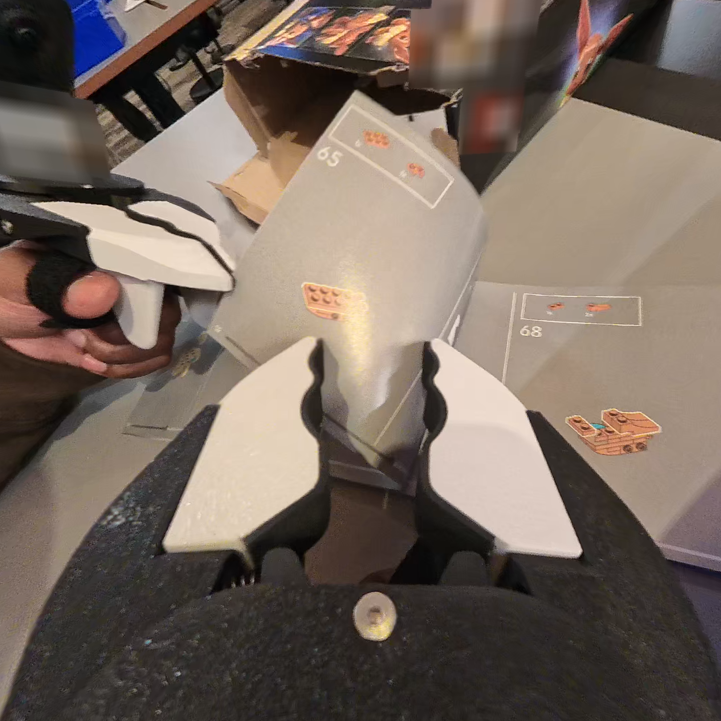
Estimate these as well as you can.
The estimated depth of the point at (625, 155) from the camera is 0.225 m.
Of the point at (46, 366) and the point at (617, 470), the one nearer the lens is the point at (617, 470).
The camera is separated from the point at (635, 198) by 0.208 m.
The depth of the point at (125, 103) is 1.346 m.
